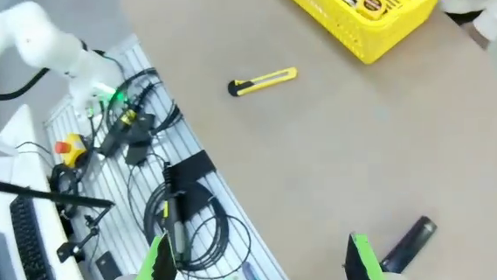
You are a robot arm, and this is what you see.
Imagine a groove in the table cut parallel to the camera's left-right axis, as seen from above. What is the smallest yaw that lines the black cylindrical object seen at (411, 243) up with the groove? 43 degrees
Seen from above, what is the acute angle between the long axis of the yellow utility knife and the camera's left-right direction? 7 degrees
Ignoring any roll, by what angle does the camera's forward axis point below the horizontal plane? 67 degrees
